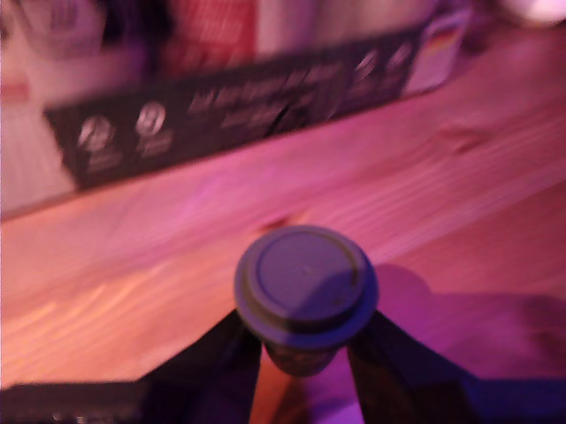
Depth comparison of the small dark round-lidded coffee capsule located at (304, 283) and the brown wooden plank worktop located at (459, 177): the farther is the brown wooden plank worktop.
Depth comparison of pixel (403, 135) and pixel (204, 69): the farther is pixel (403, 135).
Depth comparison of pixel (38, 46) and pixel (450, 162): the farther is pixel (450, 162).
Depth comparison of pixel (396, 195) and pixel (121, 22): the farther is pixel (396, 195).
